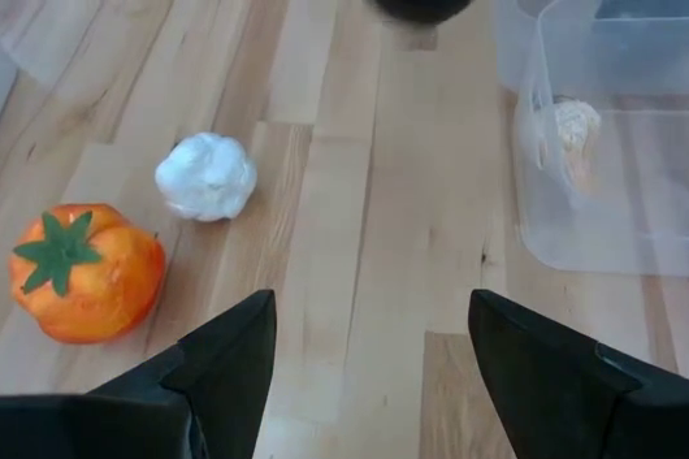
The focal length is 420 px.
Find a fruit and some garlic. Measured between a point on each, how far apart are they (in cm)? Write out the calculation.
Fruit: at (86, 259), depth ≈ 21.3 cm
Garlic: at (207, 174), depth ≈ 25.0 cm
Offset across the image ≈ 7.0 cm
Depth offset = 25.0 - 21.3 = 3.7 cm
Straight-line distance = sqrt(offset across the image^2 + depth offset^2) = sqrt(7.0^2 + 3.7^2) = 7.9 cm
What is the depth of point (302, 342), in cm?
24.7
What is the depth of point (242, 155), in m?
0.264
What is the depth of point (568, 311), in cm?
24.1
